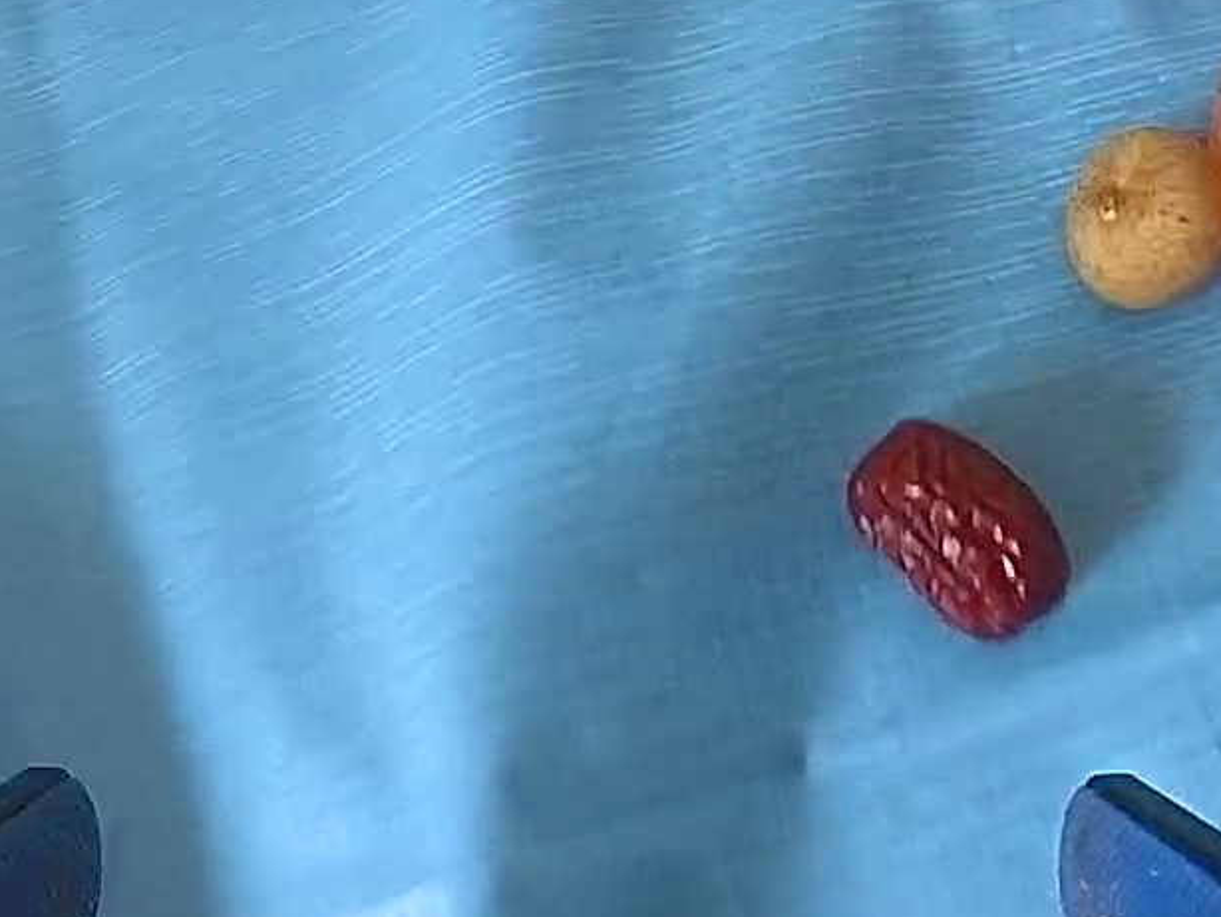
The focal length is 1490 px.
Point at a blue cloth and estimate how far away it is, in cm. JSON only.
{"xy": [195, 108], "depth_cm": 23.4}
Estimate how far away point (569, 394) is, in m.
0.21
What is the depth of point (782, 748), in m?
0.19
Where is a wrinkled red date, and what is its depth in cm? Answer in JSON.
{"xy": [947, 512], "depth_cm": 19.1}
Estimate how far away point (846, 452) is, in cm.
20.6
